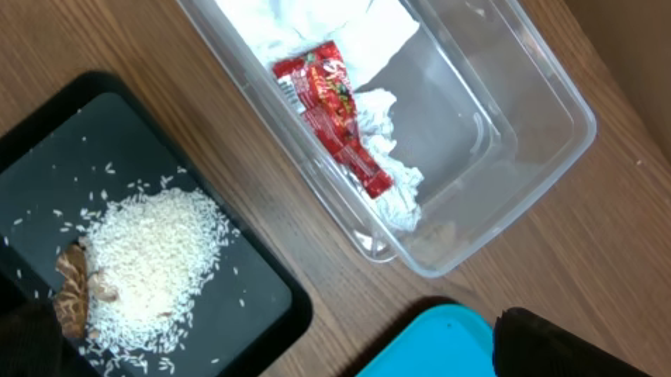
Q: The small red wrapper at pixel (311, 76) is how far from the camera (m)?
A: I'd say 0.379m.
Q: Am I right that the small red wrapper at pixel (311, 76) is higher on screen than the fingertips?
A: Yes.
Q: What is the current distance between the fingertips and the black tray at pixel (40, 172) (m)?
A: That's about 0.343m.
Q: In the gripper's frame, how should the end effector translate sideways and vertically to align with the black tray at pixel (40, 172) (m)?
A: The sideways and vertical offset from the gripper's axis to the black tray at pixel (40, 172) is 0.198m to the left and 0.098m down.
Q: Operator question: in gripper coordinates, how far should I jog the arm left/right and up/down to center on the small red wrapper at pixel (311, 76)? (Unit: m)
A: Move the gripper 0.025m to the right and 0.029m down.
